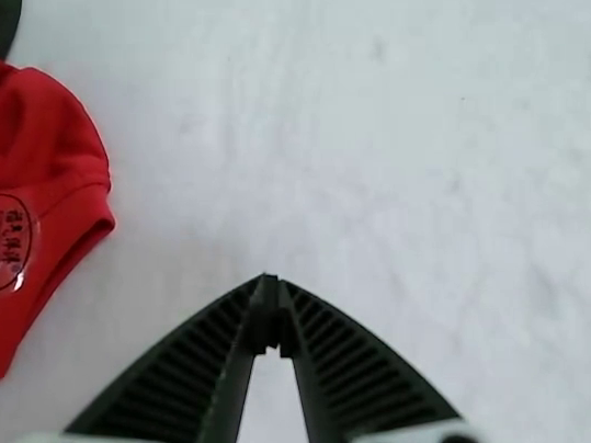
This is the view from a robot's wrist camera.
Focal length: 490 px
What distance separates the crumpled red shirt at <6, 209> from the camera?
approx. 16.5 cm
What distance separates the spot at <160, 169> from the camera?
approx. 18.5 cm
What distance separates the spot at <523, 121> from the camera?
approx. 17.5 cm
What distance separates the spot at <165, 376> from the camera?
approx. 9.3 cm
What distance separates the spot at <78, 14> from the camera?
approx. 20.6 cm
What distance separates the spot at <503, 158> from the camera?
approx. 17.3 cm
